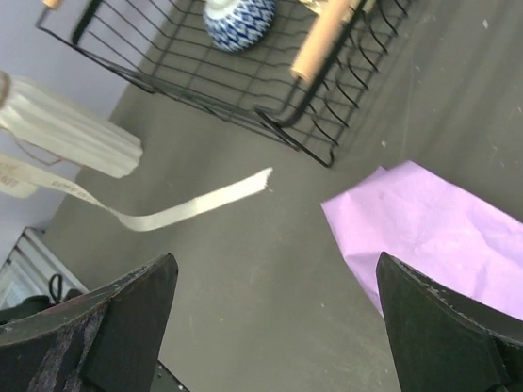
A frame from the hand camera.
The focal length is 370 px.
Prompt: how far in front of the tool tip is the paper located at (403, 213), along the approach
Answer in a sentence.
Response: Projected onto the approach axis, the distance from the fingertips to the paper located at (403, 213) comes to 6.0 inches.

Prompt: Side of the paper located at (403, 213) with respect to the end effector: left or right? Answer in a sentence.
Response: For alignment with the paper located at (403, 213), the direction of travel is right.

